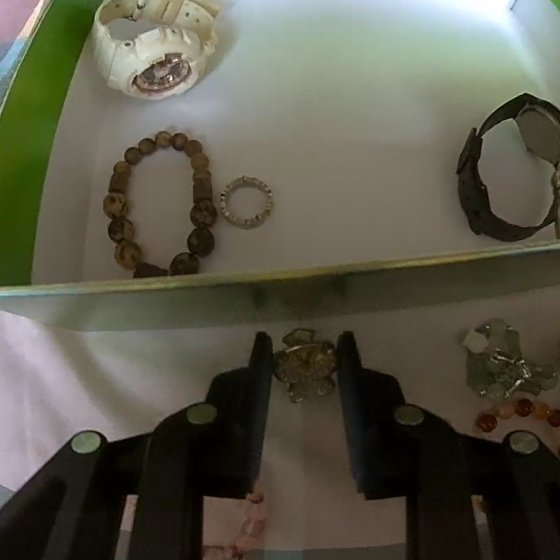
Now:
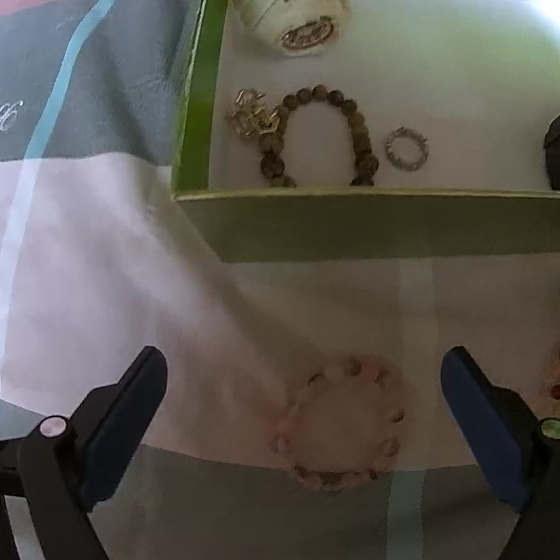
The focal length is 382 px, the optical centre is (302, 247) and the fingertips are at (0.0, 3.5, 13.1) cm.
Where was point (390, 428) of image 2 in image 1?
[252, 508]
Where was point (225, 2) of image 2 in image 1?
[75, 52]
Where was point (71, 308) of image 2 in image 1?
out of view
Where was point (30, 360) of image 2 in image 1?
out of view
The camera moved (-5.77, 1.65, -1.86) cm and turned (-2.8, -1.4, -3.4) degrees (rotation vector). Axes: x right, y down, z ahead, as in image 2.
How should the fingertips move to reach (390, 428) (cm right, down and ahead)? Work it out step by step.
Same point in image 1: (252, 508)
Lens distortion: too large to triangulate
Depth by eye ~ 14.2 cm
Right of the camera ~ 3.6 cm
Down from the camera ~ 7.5 cm
From the fingertips = (right, down, depth) - fingertips = (3.6, 7.5, 14.2) - (0.0, 3.5, 13.1) = (3.6, 4.0, 1.1) cm
Would closing now pinch that exact spot? no
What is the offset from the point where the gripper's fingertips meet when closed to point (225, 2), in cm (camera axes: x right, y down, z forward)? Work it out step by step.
Same point in image 1: (75, 52)
Lens distortion: too large to triangulate
Depth by eye ~ 14.5 cm
Right of the camera ~ -3.5 cm
Down from the camera ~ -11.1 cm
From the fingertips = (right, down, depth) - fingertips = (-3.5, -11.1, 14.5) - (0.0, 3.5, 13.1) = (-3.5, -14.6, 1.4) cm
Would closing now pinch that exact spot? no
